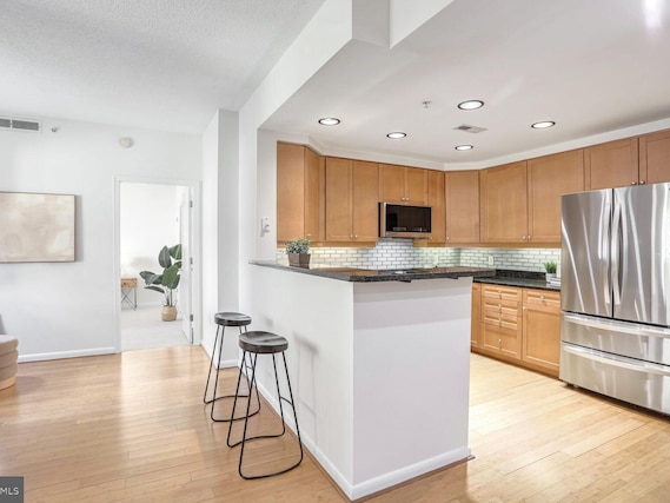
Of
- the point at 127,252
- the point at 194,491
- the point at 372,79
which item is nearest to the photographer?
the point at 194,491

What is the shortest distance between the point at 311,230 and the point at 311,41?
193 centimetres

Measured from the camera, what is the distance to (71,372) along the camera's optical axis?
3846 millimetres

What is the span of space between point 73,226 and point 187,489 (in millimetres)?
3457

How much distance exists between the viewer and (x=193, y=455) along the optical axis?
2.39m

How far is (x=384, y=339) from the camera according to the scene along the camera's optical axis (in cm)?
210

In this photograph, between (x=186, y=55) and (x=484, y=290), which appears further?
(x=484, y=290)

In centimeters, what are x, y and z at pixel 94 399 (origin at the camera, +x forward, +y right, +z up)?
(320, -199, -123)

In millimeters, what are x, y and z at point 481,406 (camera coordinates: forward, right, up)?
(3234, 1172, -1252)

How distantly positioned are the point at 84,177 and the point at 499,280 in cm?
490

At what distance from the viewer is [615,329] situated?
3.34 m

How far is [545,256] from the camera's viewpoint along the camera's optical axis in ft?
15.8

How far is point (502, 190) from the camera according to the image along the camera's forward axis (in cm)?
486

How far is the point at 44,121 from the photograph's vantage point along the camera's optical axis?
4.16 m

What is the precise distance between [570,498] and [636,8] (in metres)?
2.38

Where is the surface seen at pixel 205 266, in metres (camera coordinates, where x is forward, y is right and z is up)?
(4.73, -1.57, -0.19)

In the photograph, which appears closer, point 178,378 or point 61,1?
point 61,1

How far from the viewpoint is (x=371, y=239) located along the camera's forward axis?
4729mm

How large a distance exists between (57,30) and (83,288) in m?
2.87

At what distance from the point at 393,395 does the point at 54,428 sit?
2380 mm

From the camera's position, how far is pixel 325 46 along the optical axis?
225 cm

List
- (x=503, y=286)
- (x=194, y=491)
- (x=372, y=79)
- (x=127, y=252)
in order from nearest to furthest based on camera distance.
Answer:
1. (x=194, y=491)
2. (x=372, y=79)
3. (x=503, y=286)
4. (x=127, y=252)

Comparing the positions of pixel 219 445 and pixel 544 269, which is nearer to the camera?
pixel 219 445
